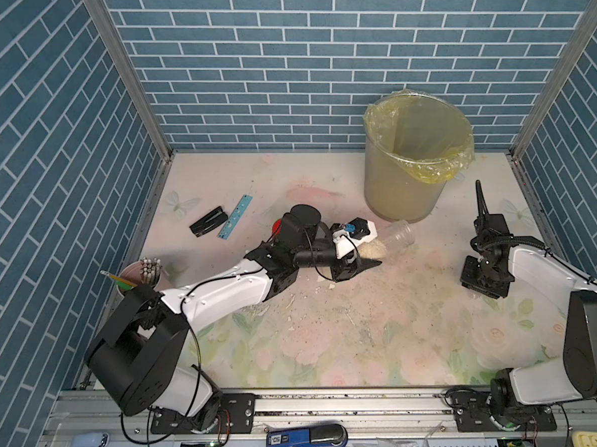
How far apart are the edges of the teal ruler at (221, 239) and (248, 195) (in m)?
0.155
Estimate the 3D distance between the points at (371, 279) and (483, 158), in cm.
59.6
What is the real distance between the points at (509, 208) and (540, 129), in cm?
27.8
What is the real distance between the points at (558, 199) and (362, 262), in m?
0.706
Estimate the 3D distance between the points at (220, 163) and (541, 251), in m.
0.940
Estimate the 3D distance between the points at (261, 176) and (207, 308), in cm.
69.9
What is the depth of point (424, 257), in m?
0.989
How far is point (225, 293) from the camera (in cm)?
52.8
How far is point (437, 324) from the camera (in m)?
0.878
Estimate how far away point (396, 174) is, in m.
0.863
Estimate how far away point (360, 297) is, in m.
0.919
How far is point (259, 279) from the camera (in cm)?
58.7
